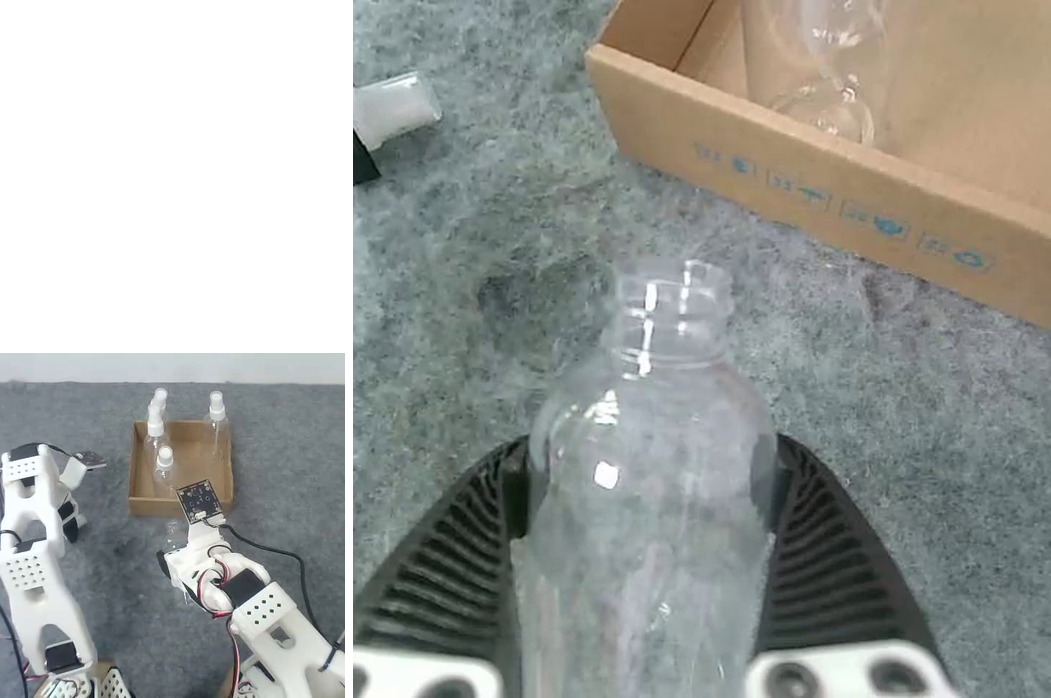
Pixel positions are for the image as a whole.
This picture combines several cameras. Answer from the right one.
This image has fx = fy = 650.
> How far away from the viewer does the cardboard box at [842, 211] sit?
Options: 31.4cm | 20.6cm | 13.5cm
20.6cm
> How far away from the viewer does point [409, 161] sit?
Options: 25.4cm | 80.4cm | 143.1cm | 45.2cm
25.4cm
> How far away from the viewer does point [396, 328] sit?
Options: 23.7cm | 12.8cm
23.7cm
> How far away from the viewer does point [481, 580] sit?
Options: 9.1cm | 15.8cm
9.1cm
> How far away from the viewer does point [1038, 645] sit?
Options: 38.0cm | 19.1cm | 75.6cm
19.1cm
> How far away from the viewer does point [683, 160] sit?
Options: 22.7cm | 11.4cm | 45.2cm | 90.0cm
22.7cm
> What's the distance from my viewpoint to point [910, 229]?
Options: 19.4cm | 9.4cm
19.4cm
